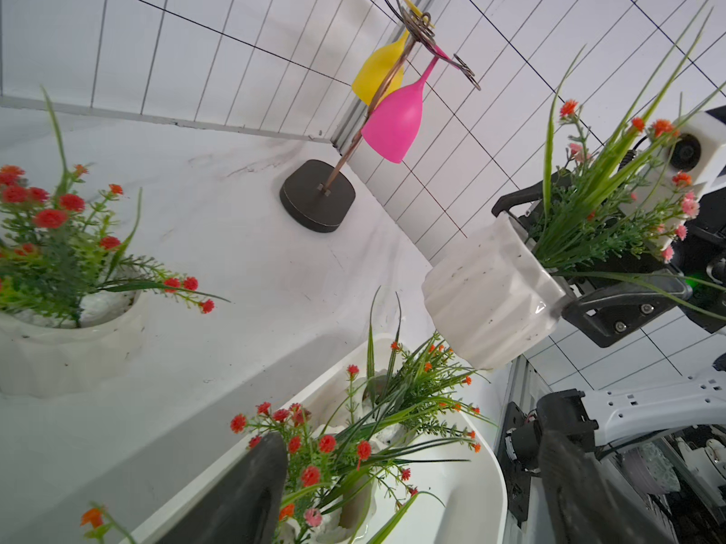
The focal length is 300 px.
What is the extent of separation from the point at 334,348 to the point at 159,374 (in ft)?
0.633

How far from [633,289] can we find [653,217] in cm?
4.3

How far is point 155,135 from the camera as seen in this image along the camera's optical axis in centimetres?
48.0

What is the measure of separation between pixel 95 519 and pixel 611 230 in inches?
11.74

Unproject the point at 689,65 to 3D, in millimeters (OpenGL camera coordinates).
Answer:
(599, 359, -482)

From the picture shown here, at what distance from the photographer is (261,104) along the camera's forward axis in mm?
633

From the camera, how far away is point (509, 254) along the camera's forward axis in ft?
0.617

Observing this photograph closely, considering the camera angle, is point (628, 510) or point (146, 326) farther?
point (146, 326)

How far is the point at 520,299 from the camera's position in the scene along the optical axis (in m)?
0.183

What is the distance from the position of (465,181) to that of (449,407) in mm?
592

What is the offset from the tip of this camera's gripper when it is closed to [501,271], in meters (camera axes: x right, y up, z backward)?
(0.077, 0.051, -0.095)

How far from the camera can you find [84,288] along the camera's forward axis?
19.7 cm

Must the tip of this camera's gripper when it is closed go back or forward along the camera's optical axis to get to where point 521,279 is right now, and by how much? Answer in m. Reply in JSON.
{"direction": "forward", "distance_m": 0.088}

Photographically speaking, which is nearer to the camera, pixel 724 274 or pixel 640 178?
pixel 640 178

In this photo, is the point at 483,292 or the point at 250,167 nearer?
the point at 483,292

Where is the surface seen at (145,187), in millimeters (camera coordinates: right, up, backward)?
(-261, 96, -419)

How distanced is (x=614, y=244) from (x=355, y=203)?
578 mm

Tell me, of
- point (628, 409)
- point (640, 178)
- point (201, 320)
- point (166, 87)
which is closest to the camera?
point (640, 178)

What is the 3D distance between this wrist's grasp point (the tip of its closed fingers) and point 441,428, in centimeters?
21.0

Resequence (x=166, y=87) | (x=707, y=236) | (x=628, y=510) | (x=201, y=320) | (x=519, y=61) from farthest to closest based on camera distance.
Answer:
(x=519, y=61), (x=166, y=87), (x=201, y=320), (x=707, y=236), (x=628, y=510)

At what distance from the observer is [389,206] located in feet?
2.792

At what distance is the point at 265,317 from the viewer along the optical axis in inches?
15.84

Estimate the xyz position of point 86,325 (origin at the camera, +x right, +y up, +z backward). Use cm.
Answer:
(-18.2, -3.4, -23.5)

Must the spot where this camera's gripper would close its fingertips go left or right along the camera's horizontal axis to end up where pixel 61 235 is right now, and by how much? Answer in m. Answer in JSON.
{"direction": "left", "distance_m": 0.162}

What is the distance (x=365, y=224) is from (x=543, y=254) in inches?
19.96

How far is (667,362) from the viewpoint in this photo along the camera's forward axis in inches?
23.13

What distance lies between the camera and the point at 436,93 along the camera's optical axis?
28.27 inches
